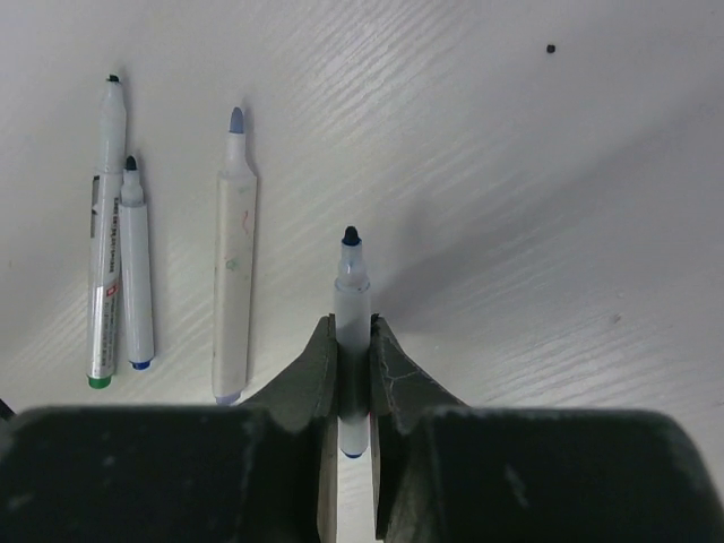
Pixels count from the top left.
Q: From the viewpoint of this shot, is the spot at (223, 149) under 9 cm away?
A: no
Q: What depth does the camera see the spot at (479, 161) at? Tell me briefly.
A: Approximately 12.4 cm.
Q: Tell me the distance from the camera to the spot at (476, 94). Answer in a sentence.
A: I'd estimate 11.8 cm.
Q: the depth at the spot at (715, 210)? Answer in a sentence.
A: That's 11.5 cm.
Q: Quick one: depth of the spot at (162, 227)? Answer in a sentence.
A: It's 15.8 cm away.
Q: How far is the spot at (422, 291) to the spot at (715, 210)? Tell me briefly.
A: About 8.2 cm, straight-line.
